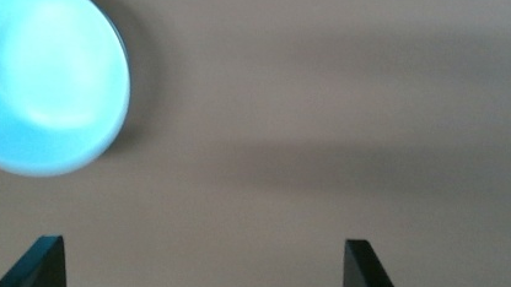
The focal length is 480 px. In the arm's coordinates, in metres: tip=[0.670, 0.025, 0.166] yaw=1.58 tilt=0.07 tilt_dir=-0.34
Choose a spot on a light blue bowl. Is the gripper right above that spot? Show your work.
Light blue bowl: pixel (31, 81)
Where the gripper would land: (227, 119)
Offset right in the image: about -0.133 m
Offset up in the image: about 0.028 m
Image right, in the arm's axes = (cos(yaw), sin(yaw)) = (cos(1.58), sin(1.58)) = (-0.009, 1.000)
Image up, in the arm's axes = (-sin(yaw), cos(yaw)) = (-1.000, -0.009)
Move = offset right * image right + offset up * image up = -0.133 * (-0.009, 1.000) + 0.028 * (-1.000, -0.009) = (-0.027, -0.133) m
Goal = tip + move = (0.670, 0.025) + (-0.027, -0.133) = (0.643, -0.108) m
Length of the move = sqrt((-0.027)^2 + (-0.133)^2) = 0.136 m
Lined up (within 0.02 m)? 0.136 >= 0.02, so no
